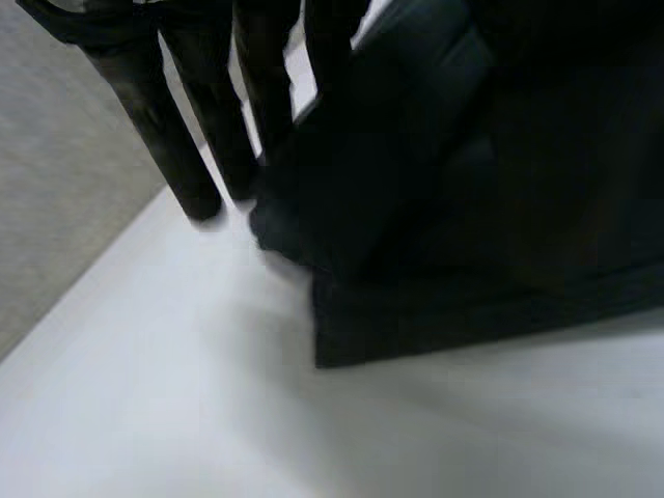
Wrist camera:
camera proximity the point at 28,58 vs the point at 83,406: the point at 83,406
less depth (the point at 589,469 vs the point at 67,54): the point at 589,469
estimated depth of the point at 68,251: 0.51 meters
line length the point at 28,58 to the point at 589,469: 0.63 meters
